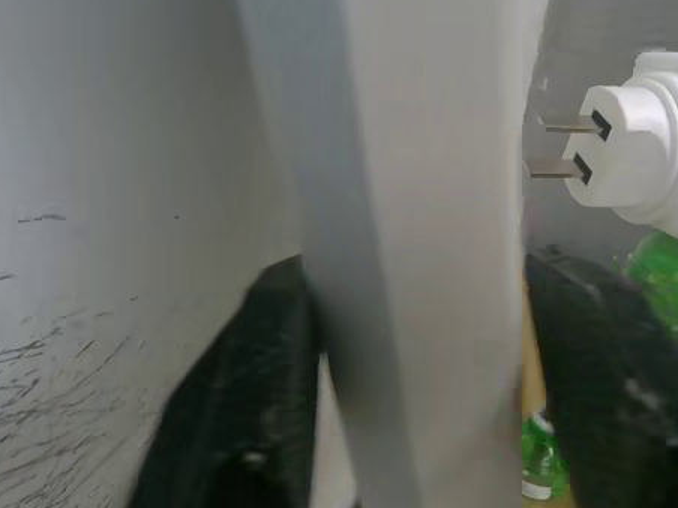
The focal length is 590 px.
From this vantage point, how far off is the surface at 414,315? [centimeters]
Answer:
Around 7.3 cm.
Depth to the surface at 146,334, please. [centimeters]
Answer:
Around 11.0 cm.
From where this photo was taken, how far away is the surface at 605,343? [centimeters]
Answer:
Around 6.7 cm.
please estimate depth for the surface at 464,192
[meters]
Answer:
Around 0.066 m.
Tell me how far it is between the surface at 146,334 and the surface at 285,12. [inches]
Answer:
Around 2.7 in.
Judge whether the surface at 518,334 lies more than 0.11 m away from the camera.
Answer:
No.
